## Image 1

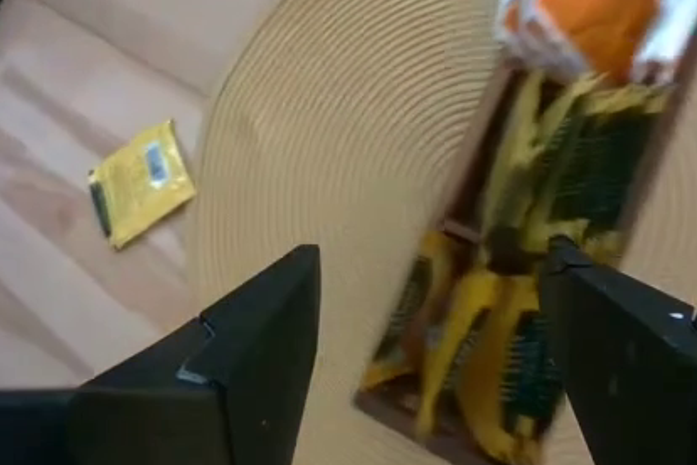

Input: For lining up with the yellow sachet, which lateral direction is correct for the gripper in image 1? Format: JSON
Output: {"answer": "left"}
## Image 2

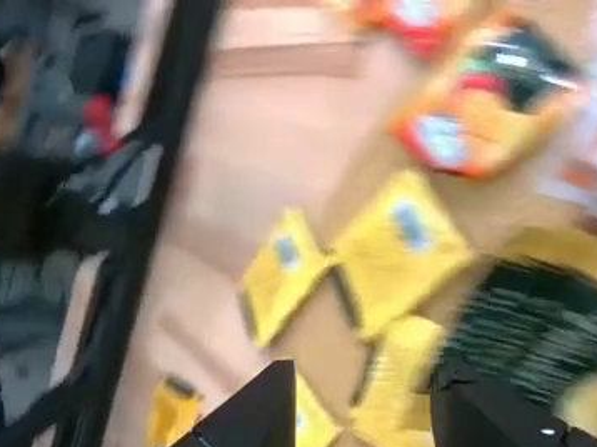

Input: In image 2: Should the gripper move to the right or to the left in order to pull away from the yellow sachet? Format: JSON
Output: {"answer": "left"}
